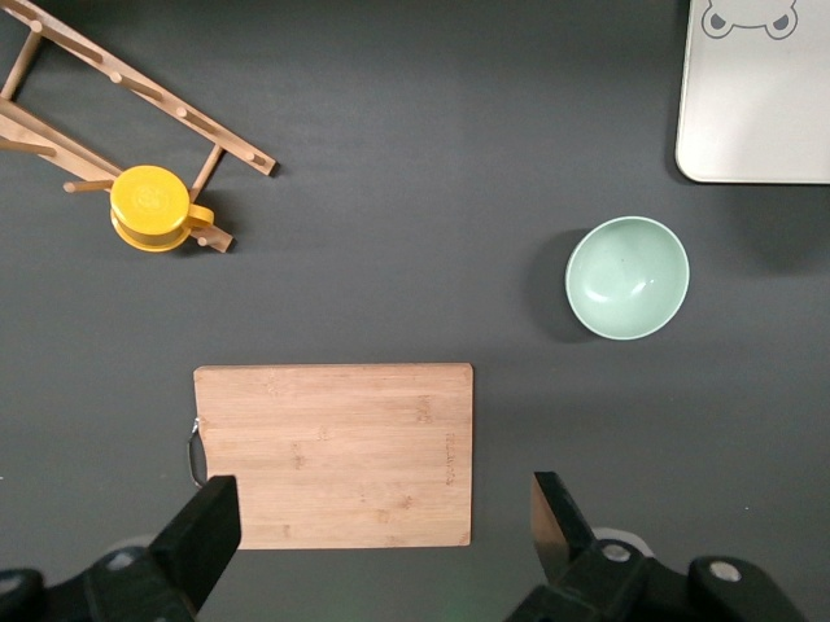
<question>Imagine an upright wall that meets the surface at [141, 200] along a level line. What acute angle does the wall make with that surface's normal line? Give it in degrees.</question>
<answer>around 32 degrees</answer>
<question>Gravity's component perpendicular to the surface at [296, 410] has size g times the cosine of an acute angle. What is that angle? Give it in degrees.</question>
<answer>around 1 degree</answer>
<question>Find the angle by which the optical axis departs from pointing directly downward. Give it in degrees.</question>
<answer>around 10 degrees</answer>
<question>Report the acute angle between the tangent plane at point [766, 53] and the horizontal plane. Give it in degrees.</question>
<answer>around 1 degree</answer>
